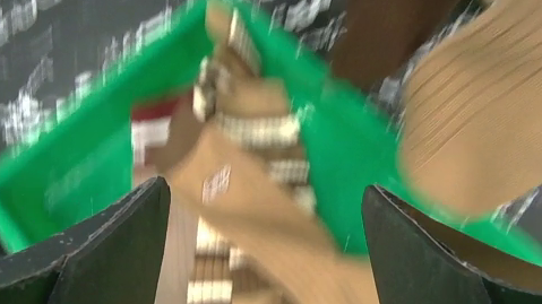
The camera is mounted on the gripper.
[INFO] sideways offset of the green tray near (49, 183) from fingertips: left 17.5 cm
